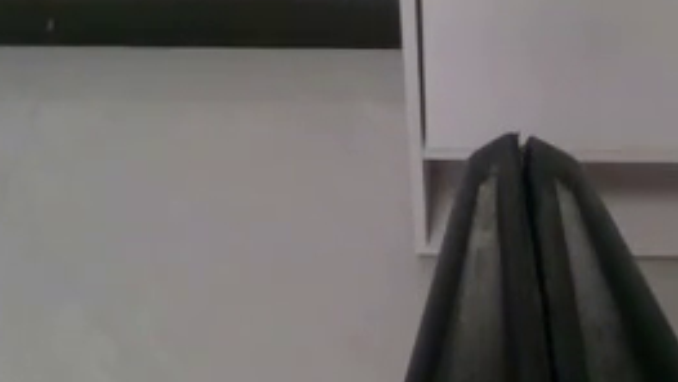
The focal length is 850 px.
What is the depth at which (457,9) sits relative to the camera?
0.446 meters

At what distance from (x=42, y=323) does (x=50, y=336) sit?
1.4 cm

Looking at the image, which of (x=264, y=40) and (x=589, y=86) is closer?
(x=589, y=86)

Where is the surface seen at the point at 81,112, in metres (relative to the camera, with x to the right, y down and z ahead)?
(-0.219, -0.068, 0.757)

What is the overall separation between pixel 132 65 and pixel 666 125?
0.481 metres

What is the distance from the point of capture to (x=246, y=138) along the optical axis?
72.6cm

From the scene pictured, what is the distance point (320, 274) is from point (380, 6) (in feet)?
0.814

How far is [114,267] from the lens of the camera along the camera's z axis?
26.16 inches

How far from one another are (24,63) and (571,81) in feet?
1.718

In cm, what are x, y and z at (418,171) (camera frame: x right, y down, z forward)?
(5.3, -1.3, 55.6)

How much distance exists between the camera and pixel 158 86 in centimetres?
76.7

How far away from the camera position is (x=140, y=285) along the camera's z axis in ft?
2.142

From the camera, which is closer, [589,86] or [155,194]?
[589,86]

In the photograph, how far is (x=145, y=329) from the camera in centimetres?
63.0

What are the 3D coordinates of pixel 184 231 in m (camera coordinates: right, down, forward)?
(-0.119, 0.031, 0.677)

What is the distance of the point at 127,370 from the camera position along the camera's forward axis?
611 mm

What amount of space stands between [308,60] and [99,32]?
0.188 meters

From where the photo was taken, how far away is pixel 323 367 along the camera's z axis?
597mm

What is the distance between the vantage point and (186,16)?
0.766 metres

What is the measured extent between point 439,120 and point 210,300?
235mm

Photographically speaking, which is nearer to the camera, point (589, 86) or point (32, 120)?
point (589, 86)
